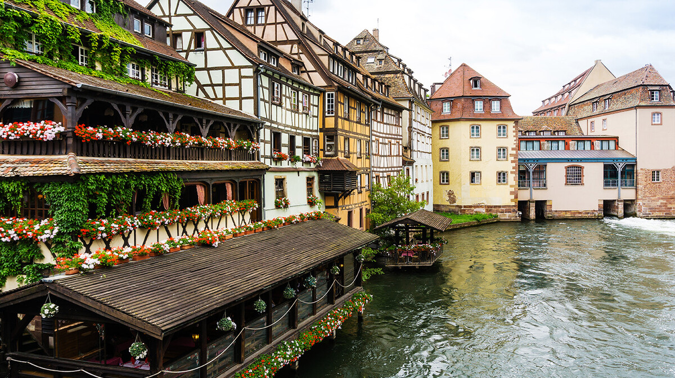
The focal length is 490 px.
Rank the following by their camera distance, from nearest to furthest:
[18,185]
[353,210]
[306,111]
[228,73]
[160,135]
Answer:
[18,185] < [160,135] < [228,73] < [306,111] < [353,210]

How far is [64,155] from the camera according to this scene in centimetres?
1059

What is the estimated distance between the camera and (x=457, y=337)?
55.8 ft

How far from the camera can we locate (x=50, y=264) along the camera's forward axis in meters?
10.1

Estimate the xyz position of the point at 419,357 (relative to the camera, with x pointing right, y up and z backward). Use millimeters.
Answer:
(2569, -5289, -15516)

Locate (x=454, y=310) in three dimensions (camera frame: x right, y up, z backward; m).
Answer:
(4.71, -4.91, -19.92)

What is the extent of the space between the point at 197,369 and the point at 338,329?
864 cm

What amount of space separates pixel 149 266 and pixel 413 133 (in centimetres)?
3313

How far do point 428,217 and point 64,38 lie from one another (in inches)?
791

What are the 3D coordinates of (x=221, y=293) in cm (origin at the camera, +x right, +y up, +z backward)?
(-249, -223, -1058)

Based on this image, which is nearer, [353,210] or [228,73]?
[228,73]

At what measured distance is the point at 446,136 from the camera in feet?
163

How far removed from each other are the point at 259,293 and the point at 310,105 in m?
14.7

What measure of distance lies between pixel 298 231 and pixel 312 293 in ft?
11.2

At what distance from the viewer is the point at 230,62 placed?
65.5 feet

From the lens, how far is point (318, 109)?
2566 cm

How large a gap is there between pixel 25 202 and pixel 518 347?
48.0 ft

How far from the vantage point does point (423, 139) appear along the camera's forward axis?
45.5 m

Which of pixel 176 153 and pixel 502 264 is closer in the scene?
pixel 176 153

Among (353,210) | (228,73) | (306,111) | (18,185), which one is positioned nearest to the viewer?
(18,185)

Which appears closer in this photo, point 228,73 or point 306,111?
point 228,73

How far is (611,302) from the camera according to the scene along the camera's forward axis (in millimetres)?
20766

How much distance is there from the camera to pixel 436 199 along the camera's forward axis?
5003 cm
